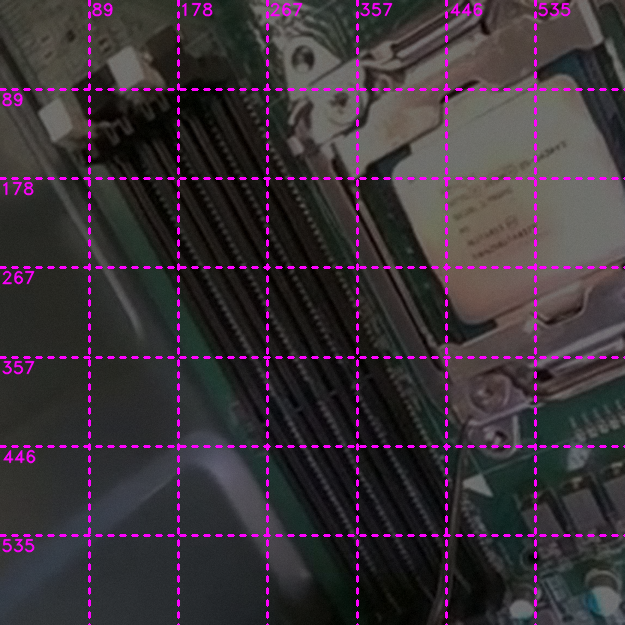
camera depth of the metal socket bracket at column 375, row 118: 7 inches
